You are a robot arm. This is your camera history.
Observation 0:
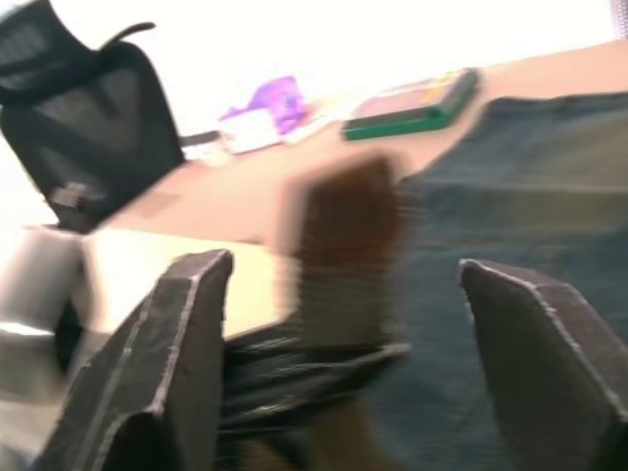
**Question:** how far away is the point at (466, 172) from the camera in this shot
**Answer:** ~43.1 cm

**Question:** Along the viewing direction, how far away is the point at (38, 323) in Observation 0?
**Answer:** ~14.1 cm

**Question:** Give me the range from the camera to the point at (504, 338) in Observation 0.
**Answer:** ~8.5 cm

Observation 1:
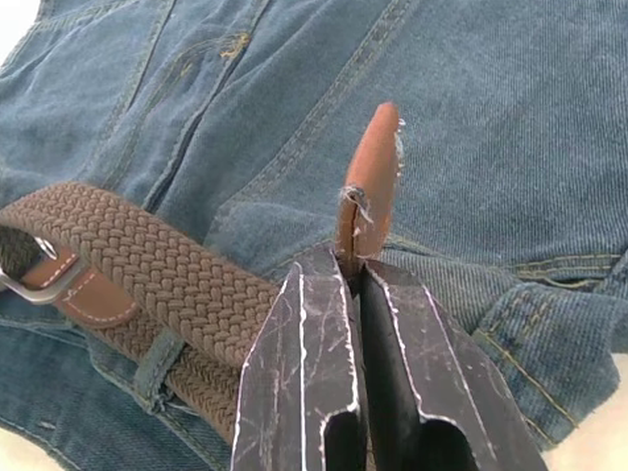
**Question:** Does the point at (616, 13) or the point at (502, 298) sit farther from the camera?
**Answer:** The point at (616, 13)

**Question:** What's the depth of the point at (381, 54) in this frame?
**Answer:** ~22.5 cm

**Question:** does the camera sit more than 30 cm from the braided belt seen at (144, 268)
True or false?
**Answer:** False

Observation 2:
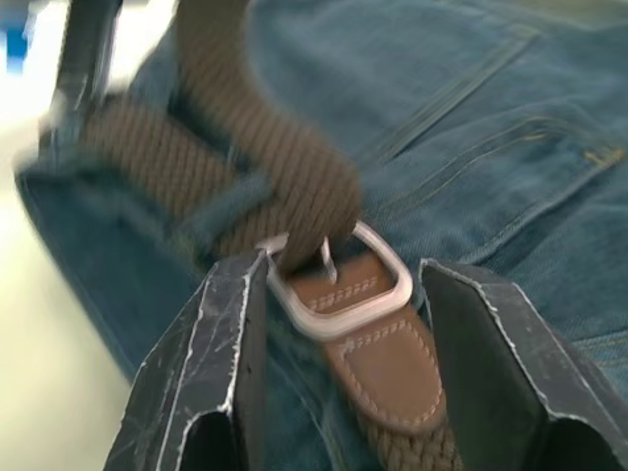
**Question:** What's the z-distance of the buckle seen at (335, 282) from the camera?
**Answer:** ~15.2 cm

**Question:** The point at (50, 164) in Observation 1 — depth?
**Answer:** ~29.5 cm

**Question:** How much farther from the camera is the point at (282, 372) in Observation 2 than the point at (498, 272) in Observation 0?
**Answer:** 6.2 cm

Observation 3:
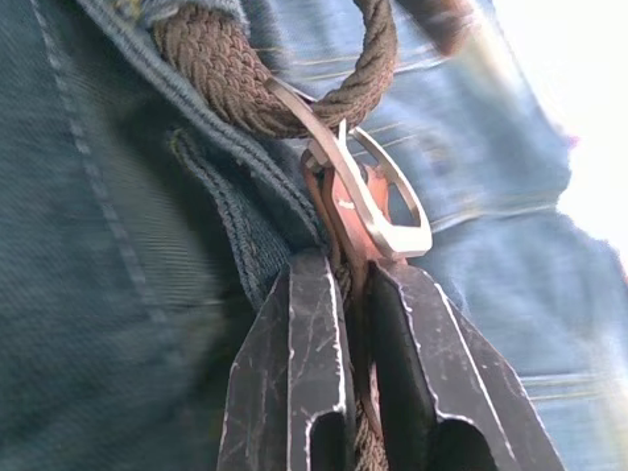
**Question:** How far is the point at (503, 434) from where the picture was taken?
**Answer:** ~6.1 cm

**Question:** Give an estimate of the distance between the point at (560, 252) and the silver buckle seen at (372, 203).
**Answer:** ~22.7 cm

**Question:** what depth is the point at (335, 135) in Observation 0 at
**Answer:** ~68.6 cm

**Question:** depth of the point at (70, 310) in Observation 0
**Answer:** ~15.1 cm

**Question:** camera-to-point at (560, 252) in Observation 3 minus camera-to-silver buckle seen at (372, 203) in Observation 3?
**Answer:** ~19.0 cm

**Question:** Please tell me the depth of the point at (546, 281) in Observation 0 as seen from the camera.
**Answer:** ~7.9 cm

